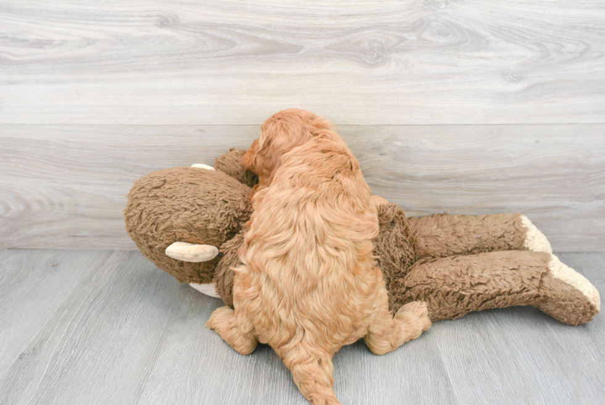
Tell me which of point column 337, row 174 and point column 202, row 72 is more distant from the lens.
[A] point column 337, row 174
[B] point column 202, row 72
[B] point column 202, row 72

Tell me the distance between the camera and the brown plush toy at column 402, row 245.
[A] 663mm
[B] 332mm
[A] 663mm

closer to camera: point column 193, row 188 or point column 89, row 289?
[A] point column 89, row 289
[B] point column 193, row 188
[B] point column 193, row 188

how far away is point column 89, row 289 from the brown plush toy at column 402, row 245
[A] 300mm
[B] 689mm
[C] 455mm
[C] 455mm

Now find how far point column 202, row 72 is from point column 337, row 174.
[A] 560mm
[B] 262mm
[B] 262mm

